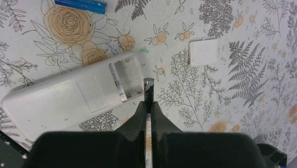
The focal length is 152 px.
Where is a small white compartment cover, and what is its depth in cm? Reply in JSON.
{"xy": [203, 52], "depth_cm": 20.9}
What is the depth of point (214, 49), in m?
0.21
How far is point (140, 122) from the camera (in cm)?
9.0
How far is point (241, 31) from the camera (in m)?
0.23
